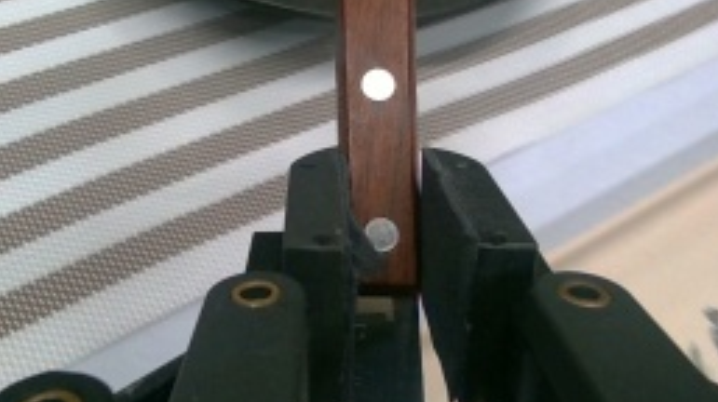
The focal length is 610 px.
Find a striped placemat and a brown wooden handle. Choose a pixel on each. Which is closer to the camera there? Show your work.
Striped placemat: pixel (26, 118), depth ≈ 19.0 cm
Brown wooden handle: pixel (389, 185), depth ≈ 9.6 cm
Depths: 9.6 < 19.0
Answer: brown wooden handle
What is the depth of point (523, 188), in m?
0.21
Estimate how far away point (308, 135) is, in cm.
20.3
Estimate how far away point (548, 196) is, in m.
0.21
